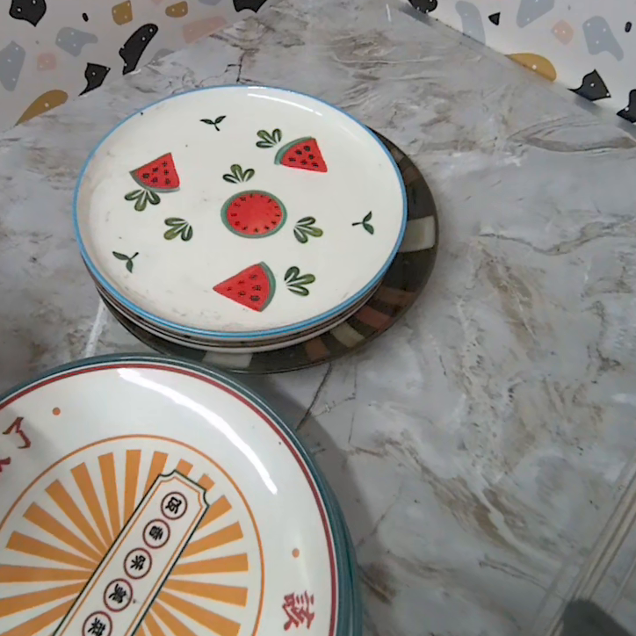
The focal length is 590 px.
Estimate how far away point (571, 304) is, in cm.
36.4
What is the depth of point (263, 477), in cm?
28.0
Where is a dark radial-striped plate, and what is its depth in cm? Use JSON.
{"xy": [420, 241], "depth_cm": 36.5}
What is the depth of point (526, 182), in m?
0.431
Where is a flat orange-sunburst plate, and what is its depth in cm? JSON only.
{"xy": [134, 576], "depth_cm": 26.6}
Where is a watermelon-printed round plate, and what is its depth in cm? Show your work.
Position in the image: (242, 212)
Opposite edges: (75, 214), (406, 214)
Size in pixels = 406 - 75 = 331 px
Actual size: about 20.3 cm
Depth = focal length * actual size / size in pixels = 590 * 20.3 / 331 = 36.2 cm
